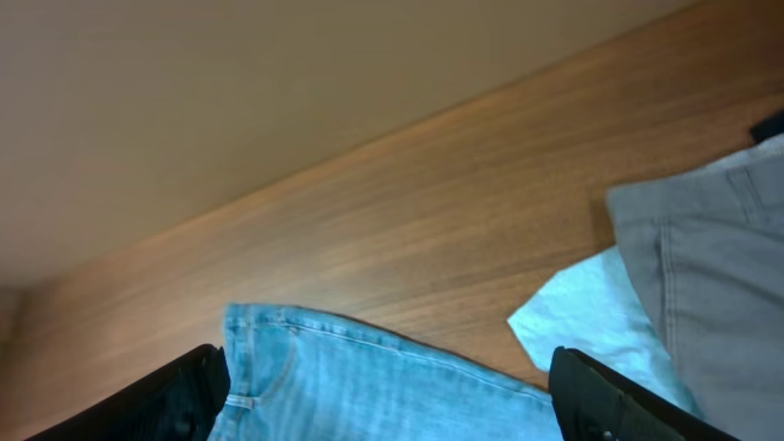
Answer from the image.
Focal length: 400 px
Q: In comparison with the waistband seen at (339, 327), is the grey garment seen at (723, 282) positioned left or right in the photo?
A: right
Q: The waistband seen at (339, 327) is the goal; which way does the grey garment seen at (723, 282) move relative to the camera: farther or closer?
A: farther
